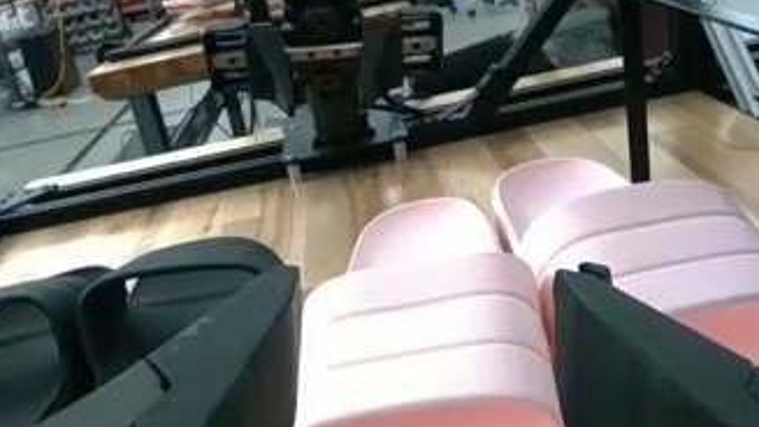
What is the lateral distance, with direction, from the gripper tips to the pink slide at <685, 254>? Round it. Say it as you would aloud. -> Right by eleven centimetres.
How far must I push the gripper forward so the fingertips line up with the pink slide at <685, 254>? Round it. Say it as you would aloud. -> Sixteen centimetres.
